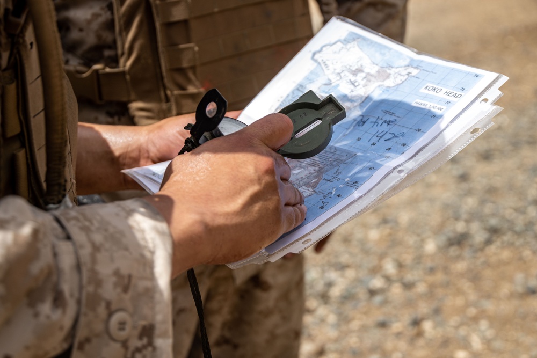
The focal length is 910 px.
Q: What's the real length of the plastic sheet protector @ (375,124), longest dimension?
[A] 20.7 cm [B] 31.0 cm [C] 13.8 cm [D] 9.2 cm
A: [B] 31.0 cm
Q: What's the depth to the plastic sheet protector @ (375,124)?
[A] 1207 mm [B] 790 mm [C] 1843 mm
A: [B] 790 mm
